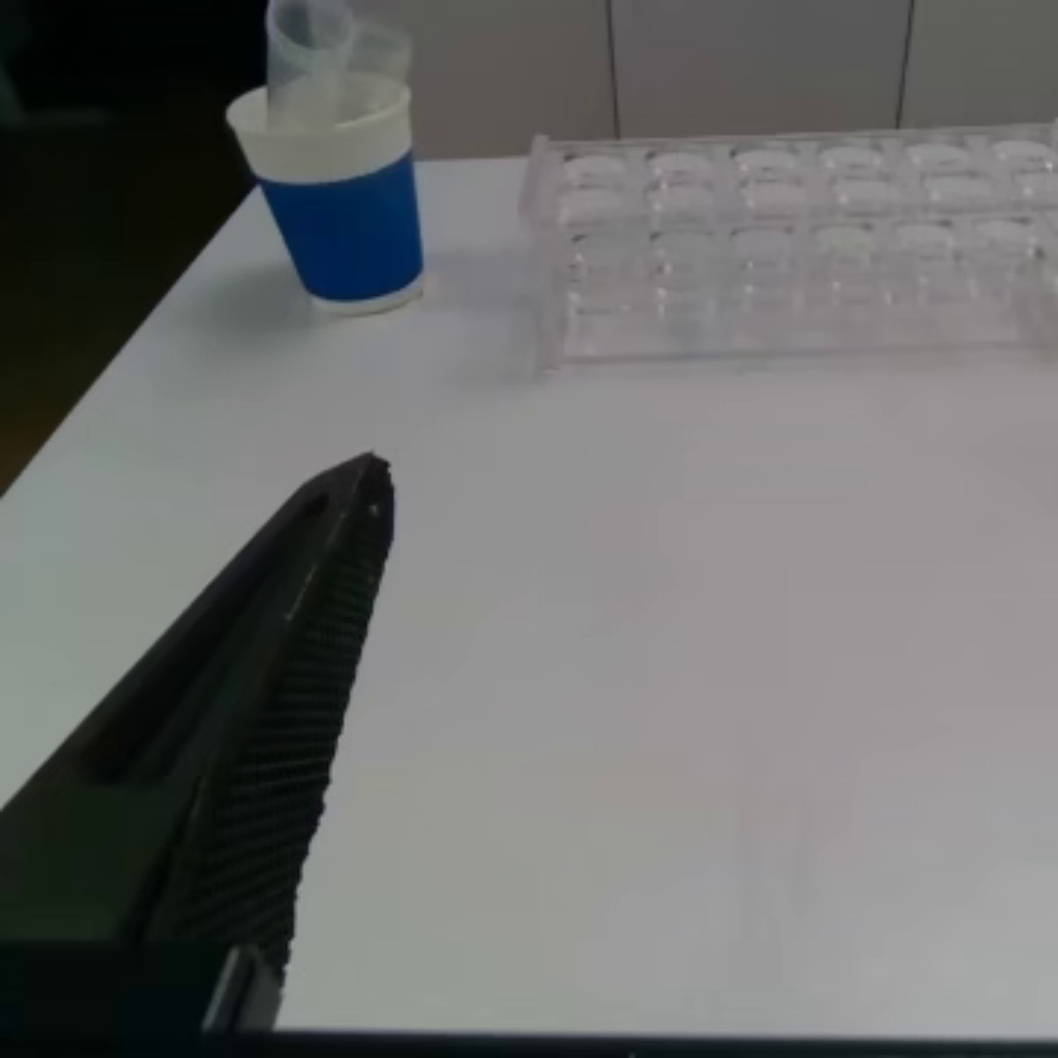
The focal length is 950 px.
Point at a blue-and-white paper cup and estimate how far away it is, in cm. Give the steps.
Position in the image: (333, 174)
Endpoints: (269, 204), (416, 192)
Apparent span = sqrt((416 - 269)^2 + (204 - 192)^2) = 147 px
Real span ≈ 6.4 cm
Distance = focal length * real span / apparent span = 950 * 6.4 / 147 = 41.4 cm
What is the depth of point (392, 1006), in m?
0.220
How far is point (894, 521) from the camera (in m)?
0.332
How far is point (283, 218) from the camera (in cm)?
42.6
